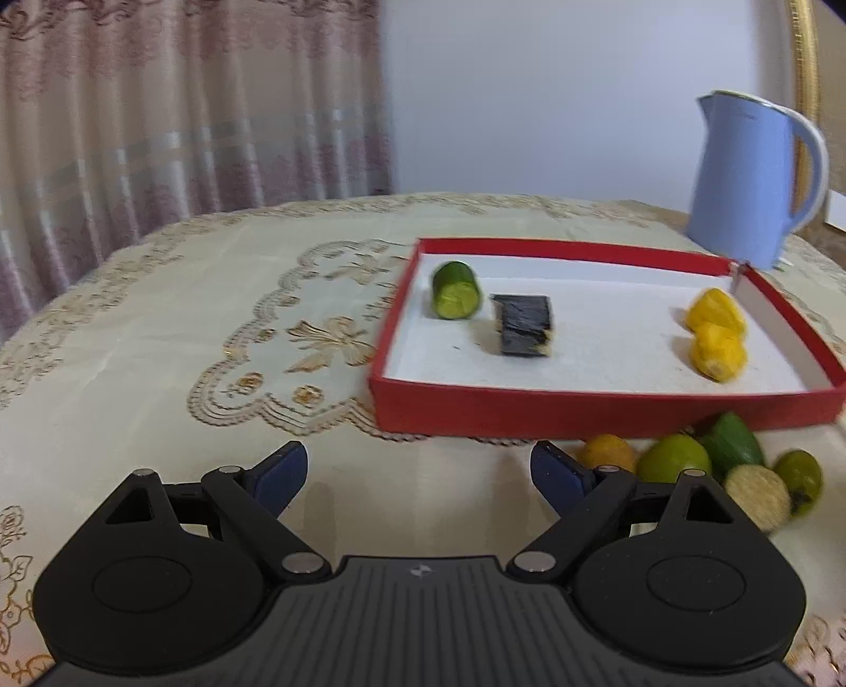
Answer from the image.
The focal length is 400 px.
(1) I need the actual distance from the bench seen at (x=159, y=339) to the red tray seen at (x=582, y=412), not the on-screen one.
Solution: 310 mm
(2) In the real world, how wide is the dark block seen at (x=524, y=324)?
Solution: 29 mm
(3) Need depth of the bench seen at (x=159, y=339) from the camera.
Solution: 274 mm
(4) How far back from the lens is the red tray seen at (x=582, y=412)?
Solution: 163 mm
